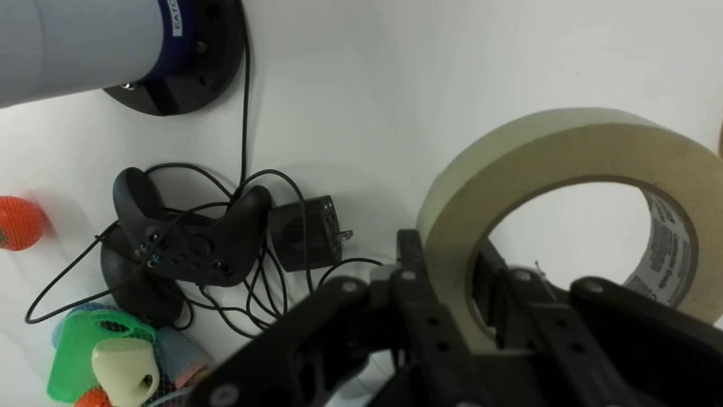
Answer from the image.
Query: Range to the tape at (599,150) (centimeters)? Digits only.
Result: 12.4
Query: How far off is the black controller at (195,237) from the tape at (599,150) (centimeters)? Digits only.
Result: 33.8
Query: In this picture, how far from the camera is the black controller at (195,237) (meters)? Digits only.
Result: 0.375
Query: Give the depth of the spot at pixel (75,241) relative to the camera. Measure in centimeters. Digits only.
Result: 46.1
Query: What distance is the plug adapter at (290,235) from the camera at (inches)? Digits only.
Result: 14.1
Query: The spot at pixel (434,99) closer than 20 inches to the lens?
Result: yes
